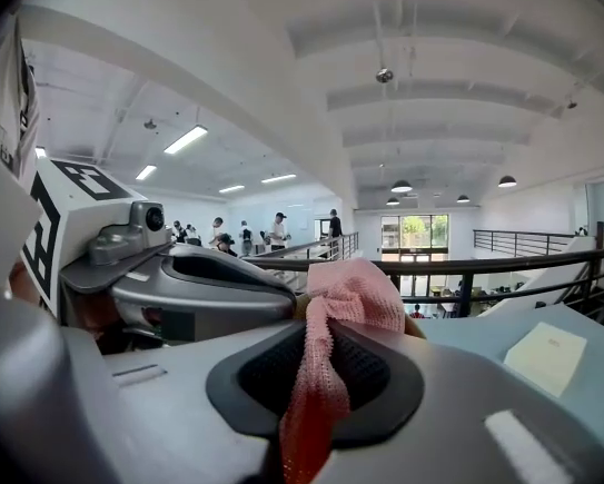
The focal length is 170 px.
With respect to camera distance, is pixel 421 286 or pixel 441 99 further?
pixel 421 286

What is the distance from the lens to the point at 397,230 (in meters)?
6.566

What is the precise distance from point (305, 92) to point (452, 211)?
7.349m

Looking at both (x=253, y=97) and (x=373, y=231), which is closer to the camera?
(x=253, y=97)

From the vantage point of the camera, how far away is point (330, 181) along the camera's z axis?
360.0 centimetres

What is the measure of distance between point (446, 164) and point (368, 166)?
9.264 ft

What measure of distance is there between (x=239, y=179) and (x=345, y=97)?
5.363 m

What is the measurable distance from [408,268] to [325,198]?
5.253 metres

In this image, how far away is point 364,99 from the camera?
8.428 ft

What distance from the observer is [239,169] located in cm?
625.8

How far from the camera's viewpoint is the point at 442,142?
138.05 inches

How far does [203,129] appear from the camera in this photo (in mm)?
2224

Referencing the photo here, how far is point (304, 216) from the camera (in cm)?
611.5

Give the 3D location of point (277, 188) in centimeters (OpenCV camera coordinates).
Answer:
(-97.6, -207.7, 638.3)

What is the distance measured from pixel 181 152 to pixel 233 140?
6.094 feet

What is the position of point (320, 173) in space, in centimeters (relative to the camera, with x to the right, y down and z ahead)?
(33.9, -128.2, 296.1)

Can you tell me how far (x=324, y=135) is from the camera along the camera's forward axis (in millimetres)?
2931

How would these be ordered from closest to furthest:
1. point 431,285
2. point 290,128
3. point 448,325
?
point 448,325 → point 290,128 → point 431,285

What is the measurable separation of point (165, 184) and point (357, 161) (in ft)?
23.001

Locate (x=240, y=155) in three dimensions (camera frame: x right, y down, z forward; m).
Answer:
(-2.085, -2.865, 5.108)

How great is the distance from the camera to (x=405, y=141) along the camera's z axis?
144.61 inches

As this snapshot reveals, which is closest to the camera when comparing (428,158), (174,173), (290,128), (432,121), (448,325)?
(448,325)

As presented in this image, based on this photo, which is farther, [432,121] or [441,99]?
[432,121]
